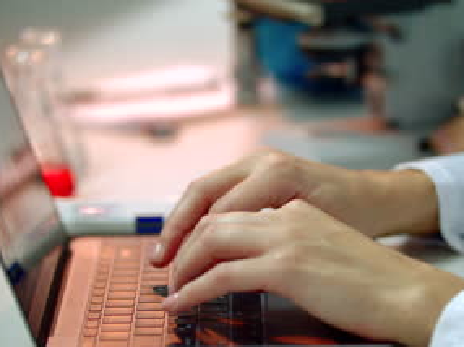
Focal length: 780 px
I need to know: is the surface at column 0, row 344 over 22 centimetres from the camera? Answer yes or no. yes
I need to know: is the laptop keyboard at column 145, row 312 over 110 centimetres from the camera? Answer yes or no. no
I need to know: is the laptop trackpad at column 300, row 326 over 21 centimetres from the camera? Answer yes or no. yes
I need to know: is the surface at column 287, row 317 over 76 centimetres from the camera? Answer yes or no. no
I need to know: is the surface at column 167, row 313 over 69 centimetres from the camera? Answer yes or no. no
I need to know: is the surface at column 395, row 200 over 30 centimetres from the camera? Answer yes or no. yes
